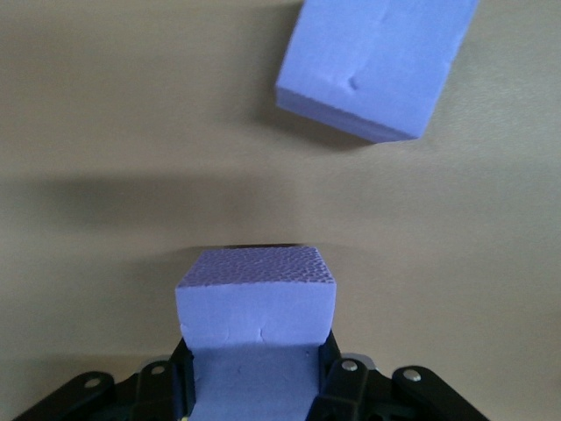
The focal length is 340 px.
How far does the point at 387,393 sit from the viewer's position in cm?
10.6

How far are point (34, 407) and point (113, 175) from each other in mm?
124

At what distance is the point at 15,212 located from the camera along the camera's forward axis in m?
0.194

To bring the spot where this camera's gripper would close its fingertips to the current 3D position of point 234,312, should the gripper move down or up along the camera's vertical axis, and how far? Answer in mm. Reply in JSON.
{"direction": "up", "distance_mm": 21}

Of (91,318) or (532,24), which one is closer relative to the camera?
(532,24)

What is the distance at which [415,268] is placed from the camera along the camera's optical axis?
0.661 feet

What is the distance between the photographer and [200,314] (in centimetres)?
12.9

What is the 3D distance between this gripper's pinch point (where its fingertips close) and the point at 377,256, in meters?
0.083

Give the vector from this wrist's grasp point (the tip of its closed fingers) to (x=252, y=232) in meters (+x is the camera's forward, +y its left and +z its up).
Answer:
(0.032, 0.007, 0.048)

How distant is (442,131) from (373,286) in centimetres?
9.7

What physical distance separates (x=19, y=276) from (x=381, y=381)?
8.31 inches

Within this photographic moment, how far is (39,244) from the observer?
198 millimetres

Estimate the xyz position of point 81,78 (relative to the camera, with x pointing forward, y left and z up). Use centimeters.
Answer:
(18.2, 10.9, 7.2)

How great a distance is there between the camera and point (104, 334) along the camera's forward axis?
0.681 feet

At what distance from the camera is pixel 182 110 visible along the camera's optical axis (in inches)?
7.24

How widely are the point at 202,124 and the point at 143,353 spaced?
0.472 feet

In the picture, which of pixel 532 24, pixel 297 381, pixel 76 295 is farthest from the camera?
pixel 76 295

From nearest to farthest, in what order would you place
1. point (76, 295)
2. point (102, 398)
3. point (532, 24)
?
point (102, 398) < point (532, 24) < point (76, 295)

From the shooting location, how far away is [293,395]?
0.137 metres

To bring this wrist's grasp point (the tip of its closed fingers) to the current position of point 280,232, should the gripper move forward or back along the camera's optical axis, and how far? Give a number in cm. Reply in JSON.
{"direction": "forward", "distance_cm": 3.2}

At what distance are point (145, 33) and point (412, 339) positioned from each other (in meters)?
0.234

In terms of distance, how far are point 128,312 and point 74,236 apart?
0.181ft

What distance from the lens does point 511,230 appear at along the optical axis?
0.648 feet

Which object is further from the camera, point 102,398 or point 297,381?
point 297,381

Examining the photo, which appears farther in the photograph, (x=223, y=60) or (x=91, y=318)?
(x=91, y=318)

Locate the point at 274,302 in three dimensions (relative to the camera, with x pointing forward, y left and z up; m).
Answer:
(0.129, 0.003, -0.034)

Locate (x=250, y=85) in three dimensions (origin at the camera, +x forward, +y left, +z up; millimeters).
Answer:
(182, 17, 68)
